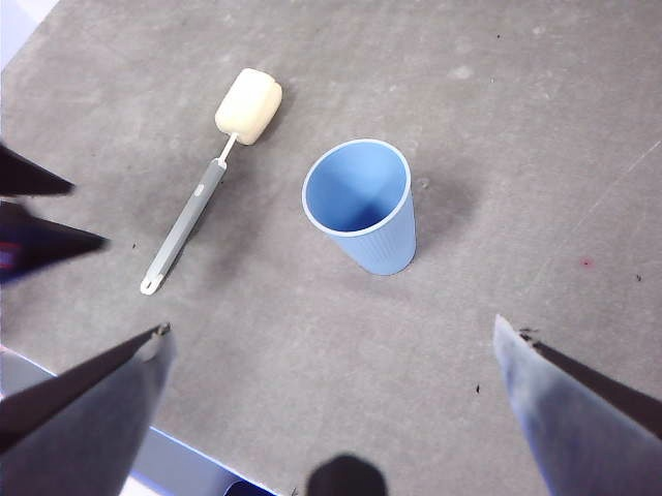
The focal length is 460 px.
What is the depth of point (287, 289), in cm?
44.1
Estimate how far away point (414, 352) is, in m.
0.382
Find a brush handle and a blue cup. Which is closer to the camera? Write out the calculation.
Brush handle: pixel (180, 231), depth ≈ 49.5 cm
Blue cup: pixel (357, 188), depth ≈ 39.9 cm
Comparison: 39.9 < 49.5
Closer to the camera: blue cup
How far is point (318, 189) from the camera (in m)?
0.366
